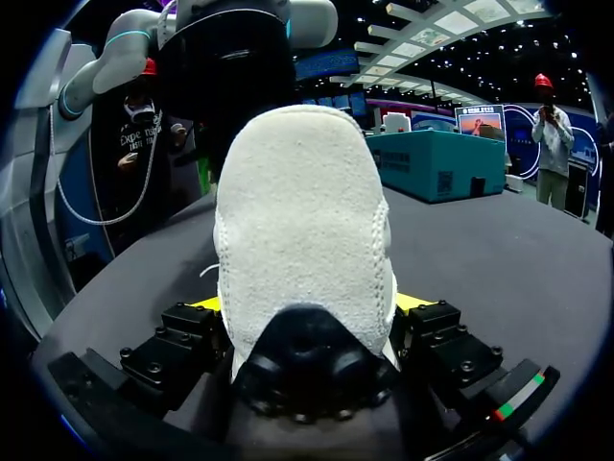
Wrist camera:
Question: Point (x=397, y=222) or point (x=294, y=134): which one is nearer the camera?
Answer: point (x=294, y=134)

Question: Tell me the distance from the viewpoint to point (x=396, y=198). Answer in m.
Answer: 0.40

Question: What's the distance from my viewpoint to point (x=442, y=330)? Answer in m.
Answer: 0.06

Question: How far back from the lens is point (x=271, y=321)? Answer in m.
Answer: 0.06

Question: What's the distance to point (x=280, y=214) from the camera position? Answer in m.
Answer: 0.06

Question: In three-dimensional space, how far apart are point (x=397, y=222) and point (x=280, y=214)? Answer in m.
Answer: 0.26

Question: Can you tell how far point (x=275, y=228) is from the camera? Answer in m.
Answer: 0.06

